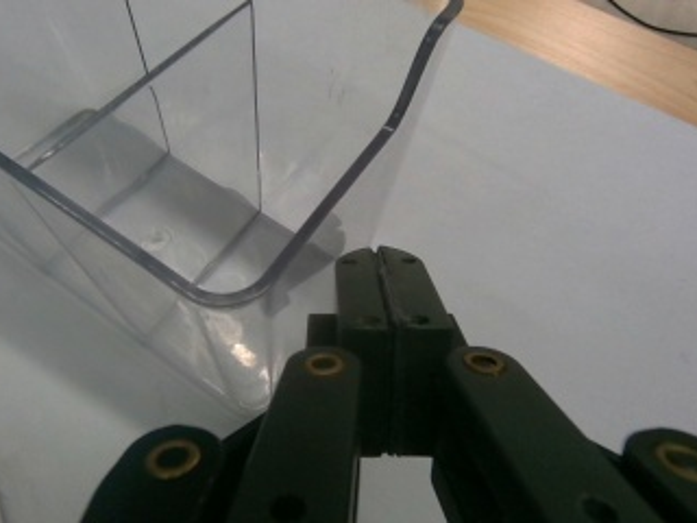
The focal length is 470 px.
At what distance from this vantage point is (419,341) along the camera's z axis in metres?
0.078

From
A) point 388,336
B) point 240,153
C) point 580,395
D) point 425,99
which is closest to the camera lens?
point 388,336

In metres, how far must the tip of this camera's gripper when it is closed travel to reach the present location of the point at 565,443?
0.061

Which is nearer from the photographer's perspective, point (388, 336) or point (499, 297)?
point (388, 336)

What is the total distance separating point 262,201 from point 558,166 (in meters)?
0.121

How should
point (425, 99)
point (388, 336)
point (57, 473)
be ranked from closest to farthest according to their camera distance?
point (388, 336), point (57, 473), point (425, 99)

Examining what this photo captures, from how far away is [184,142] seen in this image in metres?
0.182

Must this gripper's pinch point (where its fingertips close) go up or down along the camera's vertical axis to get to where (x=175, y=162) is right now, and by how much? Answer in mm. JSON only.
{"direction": "up", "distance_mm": 46}

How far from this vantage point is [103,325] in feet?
0.457

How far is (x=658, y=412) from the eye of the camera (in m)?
0.152

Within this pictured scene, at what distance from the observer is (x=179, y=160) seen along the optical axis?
0.179m

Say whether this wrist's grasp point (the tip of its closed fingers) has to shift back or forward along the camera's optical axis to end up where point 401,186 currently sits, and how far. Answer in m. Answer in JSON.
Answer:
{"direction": "forward", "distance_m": 0.069}

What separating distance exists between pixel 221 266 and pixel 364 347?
3.70 inches

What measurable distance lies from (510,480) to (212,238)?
0.439 feet

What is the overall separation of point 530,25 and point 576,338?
19.8 cm

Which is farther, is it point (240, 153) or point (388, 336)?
point (240, 153)

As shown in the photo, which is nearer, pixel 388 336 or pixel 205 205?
pixel 388 336

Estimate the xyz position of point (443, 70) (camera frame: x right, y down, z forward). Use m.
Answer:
(0.043, -0.087, 0.216)

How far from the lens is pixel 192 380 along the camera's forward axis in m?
0.131

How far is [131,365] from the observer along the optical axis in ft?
0.444

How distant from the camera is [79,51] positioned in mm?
193

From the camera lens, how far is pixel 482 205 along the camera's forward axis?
0.183 m

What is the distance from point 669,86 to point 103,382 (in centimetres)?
30.9

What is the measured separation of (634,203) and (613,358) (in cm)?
6.9

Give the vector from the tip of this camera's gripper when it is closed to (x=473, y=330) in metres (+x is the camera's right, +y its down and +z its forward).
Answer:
(0.036, 0.014, 0.045)

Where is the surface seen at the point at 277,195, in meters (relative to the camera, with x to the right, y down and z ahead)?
(-0.027, -0.025, 0.178)

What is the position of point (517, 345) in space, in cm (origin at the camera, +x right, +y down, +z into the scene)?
(5.5, 2.8, 15.7)
